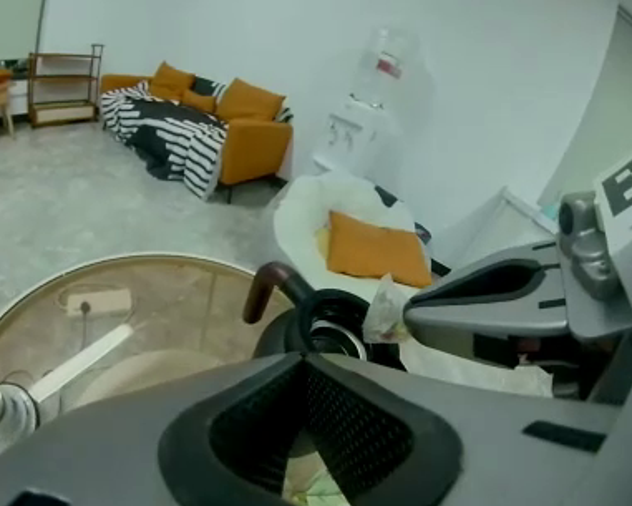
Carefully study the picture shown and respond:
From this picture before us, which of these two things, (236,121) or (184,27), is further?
(184,27)

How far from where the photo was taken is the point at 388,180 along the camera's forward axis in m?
1.640

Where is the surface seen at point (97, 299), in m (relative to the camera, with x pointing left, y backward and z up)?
(0.378, -0.346, -0.089)

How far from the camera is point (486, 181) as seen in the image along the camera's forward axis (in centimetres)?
141.5

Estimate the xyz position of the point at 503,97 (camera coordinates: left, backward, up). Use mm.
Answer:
(-1147, -1152, 908)

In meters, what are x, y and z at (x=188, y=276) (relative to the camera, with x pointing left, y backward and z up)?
(0.256, -0.469, -0.050)

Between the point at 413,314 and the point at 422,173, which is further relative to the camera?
the point at 422,173

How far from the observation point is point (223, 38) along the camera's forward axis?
151.9 centimetres

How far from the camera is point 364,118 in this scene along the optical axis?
1213 millimetres

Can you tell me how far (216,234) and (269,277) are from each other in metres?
1.078

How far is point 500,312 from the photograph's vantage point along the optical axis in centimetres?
11.2

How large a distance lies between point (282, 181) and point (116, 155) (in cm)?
127.6

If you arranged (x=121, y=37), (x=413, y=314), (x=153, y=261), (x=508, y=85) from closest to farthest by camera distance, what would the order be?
(x=413, y=314), (x=153, y=261), (x=508, y=85), (x=121, y=37)

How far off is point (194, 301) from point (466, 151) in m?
1.674

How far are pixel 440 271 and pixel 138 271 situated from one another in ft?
6.128

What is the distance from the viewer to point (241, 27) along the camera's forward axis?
143.7 centimetres

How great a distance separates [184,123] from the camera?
1.343m

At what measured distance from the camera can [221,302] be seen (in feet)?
1.683

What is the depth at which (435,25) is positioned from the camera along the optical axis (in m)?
1.089

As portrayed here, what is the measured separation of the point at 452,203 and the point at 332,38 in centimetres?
136.1

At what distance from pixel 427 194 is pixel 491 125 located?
609 mm

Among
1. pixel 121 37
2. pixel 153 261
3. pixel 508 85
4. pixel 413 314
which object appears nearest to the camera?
pixel 413 314

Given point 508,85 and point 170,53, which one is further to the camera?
point 170,53
